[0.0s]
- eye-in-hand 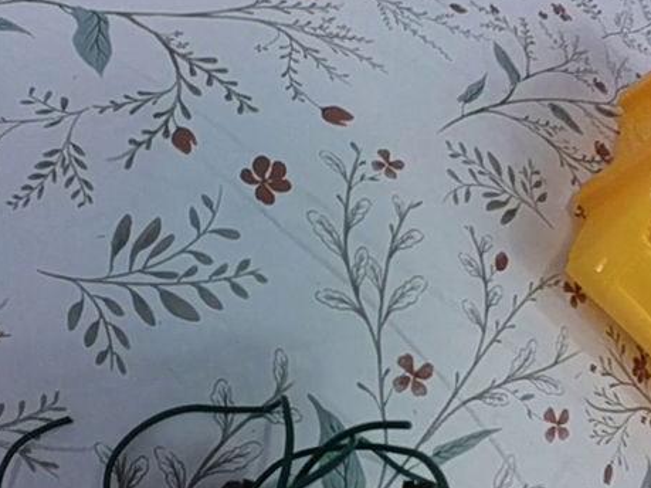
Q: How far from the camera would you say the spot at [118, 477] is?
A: 11.3 cm
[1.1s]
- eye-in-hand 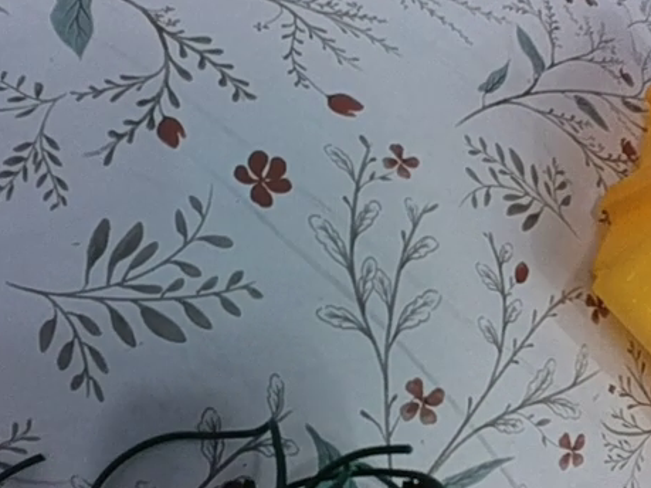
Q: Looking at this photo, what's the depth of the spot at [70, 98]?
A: 13.0 cm
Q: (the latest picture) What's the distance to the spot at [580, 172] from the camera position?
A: 18.0 cm
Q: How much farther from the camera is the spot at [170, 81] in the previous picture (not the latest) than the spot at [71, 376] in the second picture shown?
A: 5.5 cm
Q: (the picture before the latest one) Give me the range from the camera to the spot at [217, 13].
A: 18.0 cm
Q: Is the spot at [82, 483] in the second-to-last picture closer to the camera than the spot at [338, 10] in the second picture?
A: Yes
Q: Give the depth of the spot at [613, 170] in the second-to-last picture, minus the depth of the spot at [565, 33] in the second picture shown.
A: -4.3 cm
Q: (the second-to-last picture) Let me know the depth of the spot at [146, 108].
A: 15.6 cm
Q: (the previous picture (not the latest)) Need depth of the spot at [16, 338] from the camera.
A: 11.8 cm
